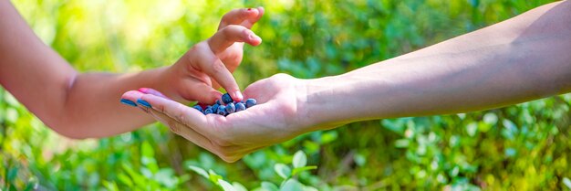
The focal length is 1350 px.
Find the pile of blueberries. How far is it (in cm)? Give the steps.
Location: (225, 106)
Edges: (192, 107), (255, 102)
Apparent size = sqrt((255 - 192)^2 + (107 - 102)^2) = 63 px
Physical size ≈ 6.0 cm
Distance = focal length * physical size / apparent size = 1350 * 6.0 / 63 = 128.6 cm
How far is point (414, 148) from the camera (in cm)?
159.0
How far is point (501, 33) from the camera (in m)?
1.25
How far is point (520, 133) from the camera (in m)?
1.60
